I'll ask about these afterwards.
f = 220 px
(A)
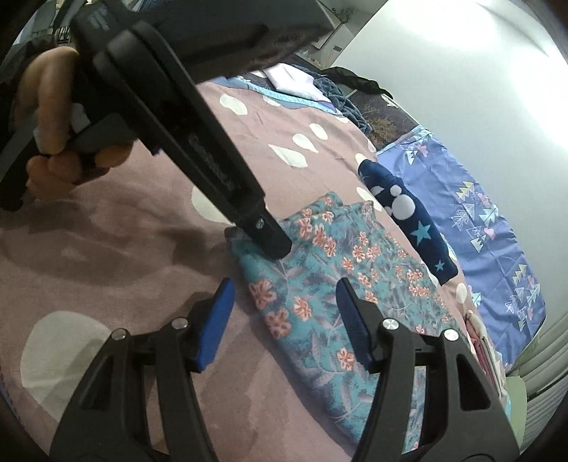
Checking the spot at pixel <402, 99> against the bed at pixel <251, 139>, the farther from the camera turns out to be the spot at pixel <402, 99>.
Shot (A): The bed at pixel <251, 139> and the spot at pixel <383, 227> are 25.4 cm apart.
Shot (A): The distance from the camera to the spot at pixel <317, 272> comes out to 17.9 cm.
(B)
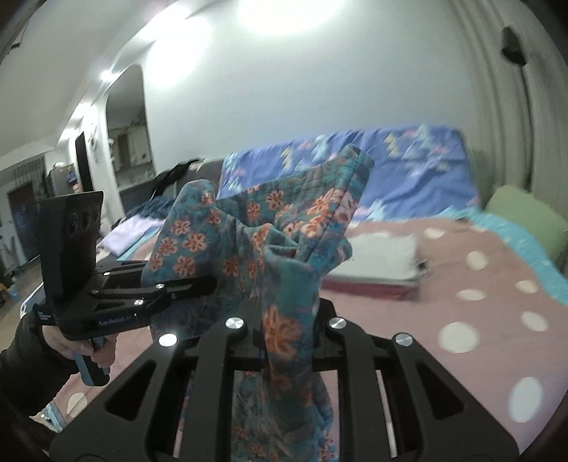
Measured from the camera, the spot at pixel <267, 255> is 9.1 cm away.
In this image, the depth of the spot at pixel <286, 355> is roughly 7.5 cm.
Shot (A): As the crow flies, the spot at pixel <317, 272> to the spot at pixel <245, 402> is 11.6 cm.
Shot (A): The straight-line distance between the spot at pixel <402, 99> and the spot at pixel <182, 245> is 158.1 cm.
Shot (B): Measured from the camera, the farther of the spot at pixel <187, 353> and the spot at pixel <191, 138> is the spot at pixel <191, 138>.
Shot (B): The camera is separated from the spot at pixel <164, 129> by 167.9 cm.
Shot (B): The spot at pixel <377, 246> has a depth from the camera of 54.0 cm.
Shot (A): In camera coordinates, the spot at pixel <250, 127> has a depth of 35.4 cm.
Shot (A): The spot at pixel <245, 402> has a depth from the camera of 10.0 cm.
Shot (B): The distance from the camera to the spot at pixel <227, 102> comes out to 135.9 cm.
